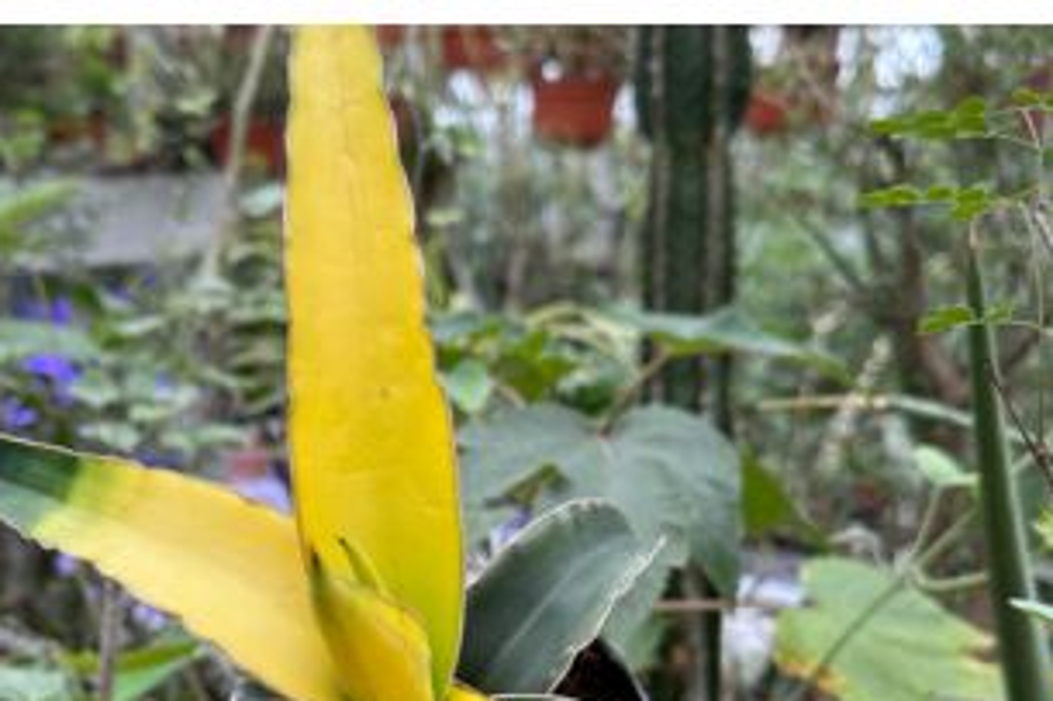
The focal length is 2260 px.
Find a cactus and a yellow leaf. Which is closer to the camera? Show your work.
Cactus: at (692, 260), depth ~ 119.7 cm
Yellow leaf: at (364, 347), depth ~ 62.3 cm
Comparison: 62.3 < 119.7
Closer: yellow leaf
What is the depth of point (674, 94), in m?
1.185
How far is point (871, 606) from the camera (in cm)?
107.4
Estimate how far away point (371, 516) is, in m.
0.630
